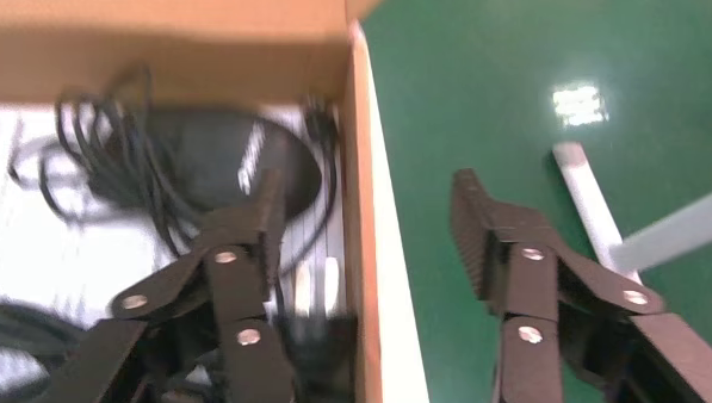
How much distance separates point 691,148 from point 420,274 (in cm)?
68.9

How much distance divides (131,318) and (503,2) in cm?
128.3

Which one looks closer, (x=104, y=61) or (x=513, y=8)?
(x=104, y=61)

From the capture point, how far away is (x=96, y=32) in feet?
0.720

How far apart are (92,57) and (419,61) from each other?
0.962m

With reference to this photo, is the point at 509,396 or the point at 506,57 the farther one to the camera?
the point at 506,57

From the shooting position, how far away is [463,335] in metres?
0.939

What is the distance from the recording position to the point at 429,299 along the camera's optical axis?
953 mm

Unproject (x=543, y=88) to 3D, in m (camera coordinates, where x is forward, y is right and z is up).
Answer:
(1.145, 0.412, 0.249)

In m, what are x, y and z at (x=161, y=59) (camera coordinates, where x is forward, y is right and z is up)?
(0.237, -0.091, 0.067)

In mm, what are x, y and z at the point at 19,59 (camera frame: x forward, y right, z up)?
(231, -156, 66)

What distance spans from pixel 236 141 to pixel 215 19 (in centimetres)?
5.5

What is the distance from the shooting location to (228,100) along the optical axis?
0.270 meters

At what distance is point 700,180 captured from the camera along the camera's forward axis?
3.689 ft

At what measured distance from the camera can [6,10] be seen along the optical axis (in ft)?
0.705

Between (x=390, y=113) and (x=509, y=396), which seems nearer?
(x=509, y=396)

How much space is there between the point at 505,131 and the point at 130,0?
3.161 ft

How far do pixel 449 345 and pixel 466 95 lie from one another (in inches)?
20.37

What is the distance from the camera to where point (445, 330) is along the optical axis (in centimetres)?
93.7

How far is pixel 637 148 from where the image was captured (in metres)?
1.126

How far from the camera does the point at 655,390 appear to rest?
0.093 m

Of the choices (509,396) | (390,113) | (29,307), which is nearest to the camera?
(509,396)

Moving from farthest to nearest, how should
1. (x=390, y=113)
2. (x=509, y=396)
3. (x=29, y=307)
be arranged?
(x=390, y=113), (x=29, y=307), (x=509, y=396)
